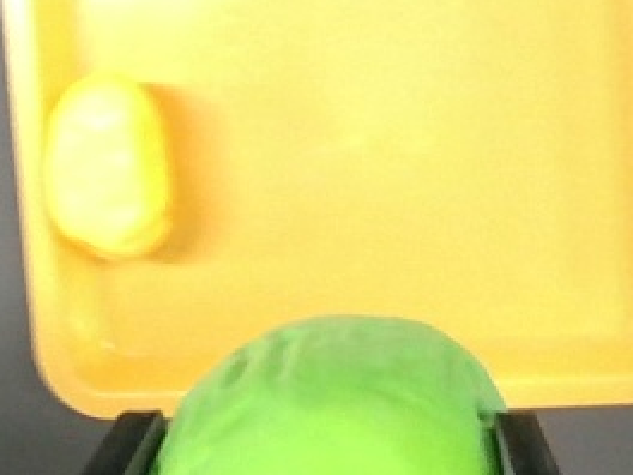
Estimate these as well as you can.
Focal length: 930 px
the spot at (375, 157)/the spot at (502, 452) closer to camera: spot at (502, 452)
distance from camera to the spot at (133, 399) (millimetres): 485
the spot at (497, 293) depth (millimetres): 468
the spot at (569, 183) depth from viewpoint (millimetres): 454
line length the spot at (17, 176) to the spot at (375, 157) (millimetres): 188
depth at the spot at (17, 176) (millimetres): 495
